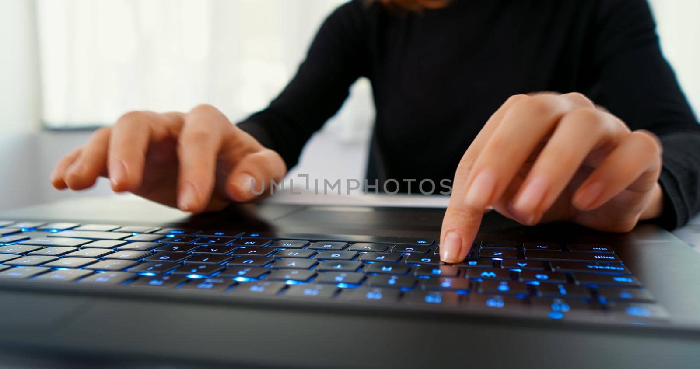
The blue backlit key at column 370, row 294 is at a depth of 181 mm.
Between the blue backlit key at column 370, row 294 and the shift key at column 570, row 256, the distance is 87 mm.
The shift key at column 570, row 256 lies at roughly 222 mm from the camera.
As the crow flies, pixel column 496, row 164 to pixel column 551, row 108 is 39 mm.
